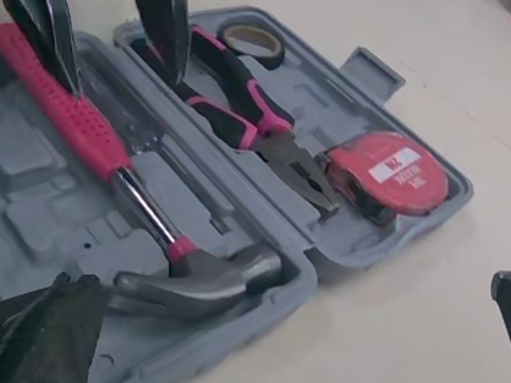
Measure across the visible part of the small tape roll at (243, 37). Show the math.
Real span ~ 4.6 cm
Edges: (222, 27), (283, 57)
Span in the image = sqrt((283 - 222)**2 + (57 - 27)**2) = 68 px
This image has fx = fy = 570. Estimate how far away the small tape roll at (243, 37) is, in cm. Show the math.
Distance = focal length * real span / span in the image = 570 * 4.6 / 68 = 38.6 cm
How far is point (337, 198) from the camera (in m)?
0.310
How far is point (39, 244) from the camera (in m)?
0.224
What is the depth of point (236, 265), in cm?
24.8
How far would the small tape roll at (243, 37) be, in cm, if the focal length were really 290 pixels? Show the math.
Distance = focal length * real span / span in the image = 290 * 4.6 / 68 = 19.6 cm
